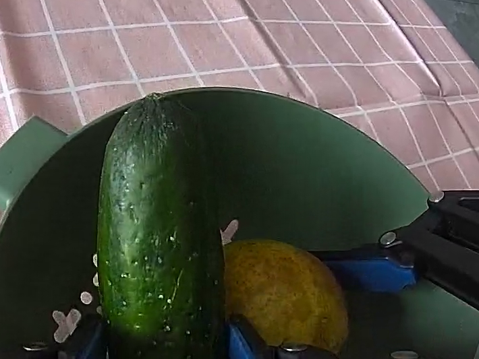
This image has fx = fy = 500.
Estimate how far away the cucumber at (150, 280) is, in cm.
13.2
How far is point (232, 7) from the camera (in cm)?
34.1
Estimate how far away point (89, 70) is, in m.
0.278
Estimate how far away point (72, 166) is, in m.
0.160
